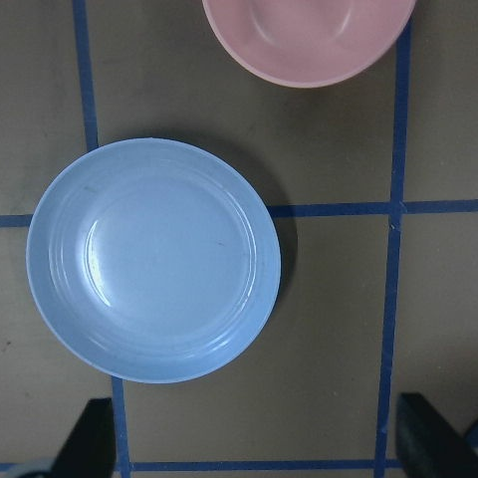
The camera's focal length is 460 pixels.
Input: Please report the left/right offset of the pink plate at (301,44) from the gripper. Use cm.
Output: 4.8 cm right
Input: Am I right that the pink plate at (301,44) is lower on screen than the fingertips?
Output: no
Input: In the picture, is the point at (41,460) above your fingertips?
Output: no
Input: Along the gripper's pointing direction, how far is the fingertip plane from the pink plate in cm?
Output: 19.7 cm
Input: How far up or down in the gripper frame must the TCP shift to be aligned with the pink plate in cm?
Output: 17.8 cm up
